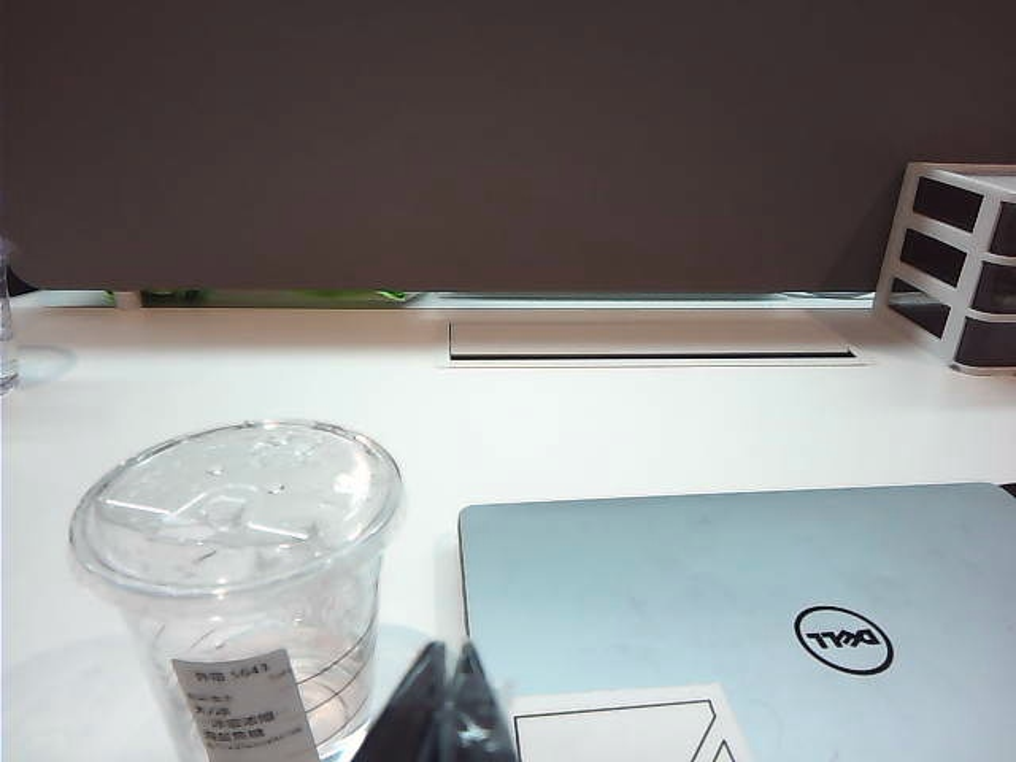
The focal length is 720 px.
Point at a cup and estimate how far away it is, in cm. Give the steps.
Position in the image: (234, 538)
Edge pixels: (100, 591), (377, 591)
Span in the image = 377 - 100 = 277 px
Actual span ≈ 7.7 cm
Distance = focal length * actual span / span in the image = 720 * 7.7 / 277 = 20.0 cm
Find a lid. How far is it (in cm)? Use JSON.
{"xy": [256, 504], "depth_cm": 21.3}
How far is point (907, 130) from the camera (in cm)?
69.4
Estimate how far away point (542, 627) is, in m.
0.310
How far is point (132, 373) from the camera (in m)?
0.569
